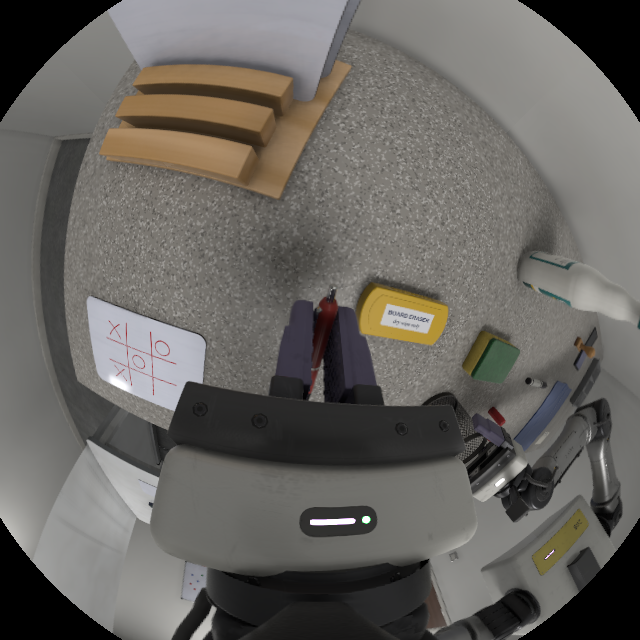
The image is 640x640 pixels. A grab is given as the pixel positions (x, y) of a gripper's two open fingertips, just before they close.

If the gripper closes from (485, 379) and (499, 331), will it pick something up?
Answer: Yes

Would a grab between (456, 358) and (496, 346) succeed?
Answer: No

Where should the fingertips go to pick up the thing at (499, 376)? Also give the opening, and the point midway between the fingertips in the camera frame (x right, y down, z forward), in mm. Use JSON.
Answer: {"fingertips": [[463, 375], [491, 326]], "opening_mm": 83, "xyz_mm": [229, 47, 271]}

